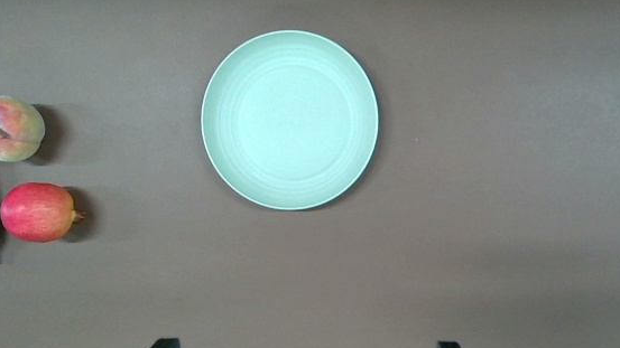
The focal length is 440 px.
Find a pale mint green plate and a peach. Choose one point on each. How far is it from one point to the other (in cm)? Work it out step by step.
Pale mint green plate: at (289, 110), depth ≈ 56.8 cm
Peach: at (10, 124), depth ≈ 52.9 cm
Gap in the image plane ≈ 34.1 cm
Depth gap = 56.8 - 52.9 = 3.9 cm
Total distance = √(gap in the image plane² + depth gap²) = √(34.1² + 3.9²) = 34.3 cm
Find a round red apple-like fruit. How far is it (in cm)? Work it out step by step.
Location: (38, 213)
Opposite edges: (41, 182), (41, 242)
Size in pixels = 242 - 182 = 60 px
Physical size ≈ 7.5 cm
Distance = focal length · physical size / size in pixels = 440 · 7.5 / 60 = 55.0 cm
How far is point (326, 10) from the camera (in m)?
0.563
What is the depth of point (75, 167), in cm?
59.5
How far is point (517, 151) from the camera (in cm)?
56.4
